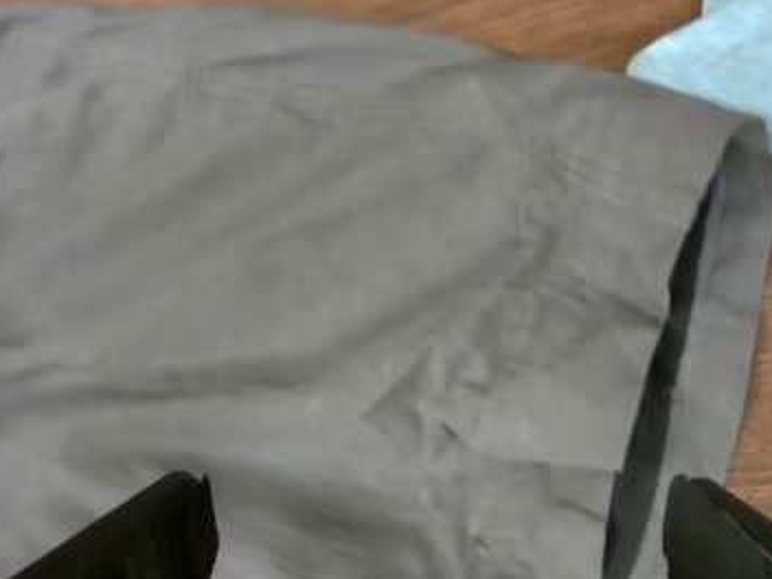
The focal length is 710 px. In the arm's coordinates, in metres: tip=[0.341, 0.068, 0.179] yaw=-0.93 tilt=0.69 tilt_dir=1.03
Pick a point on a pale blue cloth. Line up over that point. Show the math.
Pale blue cloth: pixel (768, 55)
Going straight down, the gripper lands at: (586, 433)
Gap right in the picture ≈ 0.072 m
Gap up in the picture ≈ 0.136 m
Picture right, in the arm's axes = (cos(yaw), sin(yaw)) = (cos(-0.93), sin(-0.93)) = (0.598, -0.802)
Picture up, in the arm's axes = (-sin(yaw), cos(yaw)) = (0.802, 0.598)
Move = gap right × picture right + gap up × picture up = 0.072 × (0.598, -0.802) + 0.136 × (0.802, 0.598) = (0.152, 0.024) m
New position = tip + move = (0.341, 0.068) + (0.152, 0.024) = (0.493, 0.092) m
Distance to move = √(0.152² + 0.024²) = 0.154 m
Lined up before moving (within 0.02 m)? 0.154 ≥ 0.02, so no
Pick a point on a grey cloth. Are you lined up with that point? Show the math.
Grey cloth: pixel (292, 237)
Going straight down, the gripper lands at: (586, 433)
Gap right in the picture ≈ -0.129 m
Gap up in the picture ≈ 0.084 m
Picture right, in the arm's axes = (cos(yaw), sin(yaw)) = (cos(-0.93), sin(-0.93)) = (0.598, -0.802)
Picture up, in the arm's axes = (-sin(yaw), cos(yaw)) = (0.802, 0.598)
Move = gap right × picture right + gap up × picture up = -0.129 × (0.598, -0.802) + 0.084 × (0.802, 0.598) = (-0.010, 0.154) m
New position = tip + move = (0.341, 0.068) + (-0.010, 0.154) = (0.331, 0.222) m
Distance to move = √((-0.010)² + 0.154²) = 0.154 m
Lined up (within 0.02 m)? 0.154 ≥ 0.02, so no
